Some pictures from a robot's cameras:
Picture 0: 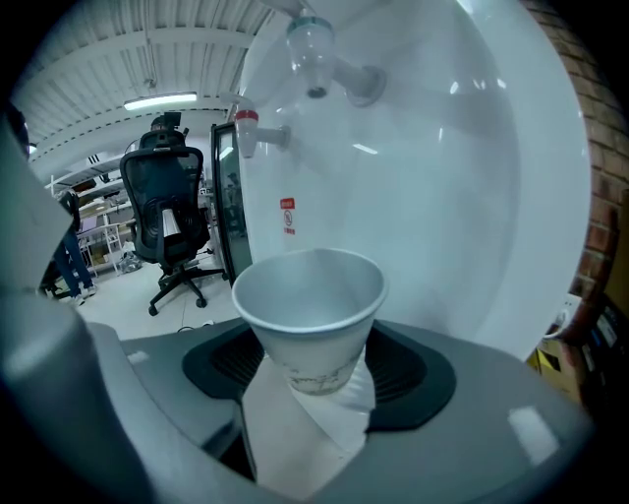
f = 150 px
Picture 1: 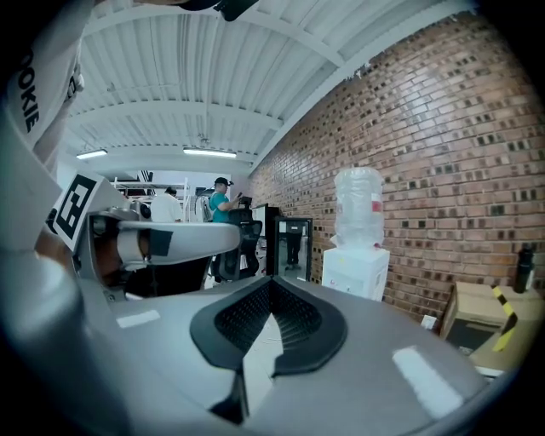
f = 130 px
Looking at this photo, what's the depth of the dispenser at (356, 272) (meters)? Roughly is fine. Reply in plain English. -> About 0.51 m from the camera.
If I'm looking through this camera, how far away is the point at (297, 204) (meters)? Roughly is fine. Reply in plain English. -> Around 1.62 m.
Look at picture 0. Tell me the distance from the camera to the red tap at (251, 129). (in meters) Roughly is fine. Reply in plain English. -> It's about 0.11 m away.
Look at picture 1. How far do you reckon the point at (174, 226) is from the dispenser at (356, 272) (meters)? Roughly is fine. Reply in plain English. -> They're about 0.68 m apart.
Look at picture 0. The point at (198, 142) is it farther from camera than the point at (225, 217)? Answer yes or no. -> Yes.
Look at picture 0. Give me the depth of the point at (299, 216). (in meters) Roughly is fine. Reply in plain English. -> Approximately 0.15 m.
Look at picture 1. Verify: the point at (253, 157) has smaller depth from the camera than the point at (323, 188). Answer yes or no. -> No.
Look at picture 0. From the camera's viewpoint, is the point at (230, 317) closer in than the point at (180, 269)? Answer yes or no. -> Yes.
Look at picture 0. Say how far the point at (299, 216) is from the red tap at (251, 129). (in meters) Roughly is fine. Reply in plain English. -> Roughly 0.10 m.
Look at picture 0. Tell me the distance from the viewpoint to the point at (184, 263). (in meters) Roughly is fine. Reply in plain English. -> 0.76 m or so.
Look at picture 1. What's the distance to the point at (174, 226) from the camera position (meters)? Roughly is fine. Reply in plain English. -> Close to 0.09 m.
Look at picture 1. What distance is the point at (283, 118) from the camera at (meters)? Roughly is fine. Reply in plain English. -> 2.01 m, roughly.
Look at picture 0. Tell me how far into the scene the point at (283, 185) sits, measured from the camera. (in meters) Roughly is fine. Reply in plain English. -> 0.16 m.
